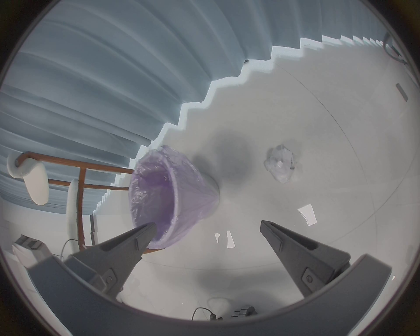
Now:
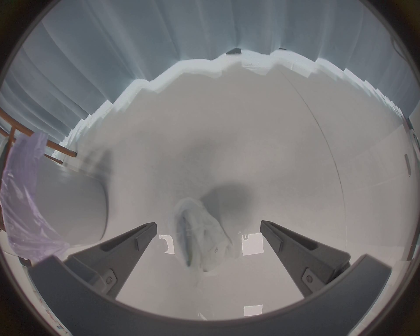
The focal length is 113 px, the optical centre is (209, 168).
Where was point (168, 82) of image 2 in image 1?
[213, 99]
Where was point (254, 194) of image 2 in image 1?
[296, 139]
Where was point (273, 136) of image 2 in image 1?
[293, 111]
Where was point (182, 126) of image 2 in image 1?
[246, 122]
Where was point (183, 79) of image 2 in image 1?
[224, 94]
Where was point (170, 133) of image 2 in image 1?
[240, 127]
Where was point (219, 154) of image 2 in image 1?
[273, 128]
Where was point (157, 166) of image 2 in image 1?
[243, 146]
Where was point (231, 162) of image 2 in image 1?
[280, 130]
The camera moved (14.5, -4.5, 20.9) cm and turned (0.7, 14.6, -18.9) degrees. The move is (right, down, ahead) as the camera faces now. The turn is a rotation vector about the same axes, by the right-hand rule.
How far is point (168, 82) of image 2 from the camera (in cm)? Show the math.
In image 1: (213, 99)
Lens distortion: too large to triangulate
Estimated depth ≈ 32.3 cm
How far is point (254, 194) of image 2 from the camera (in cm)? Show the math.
In image 1: (296, 139)
Lens distortion: too large to triangulate
Estimated depth ≈ 16.6 cm
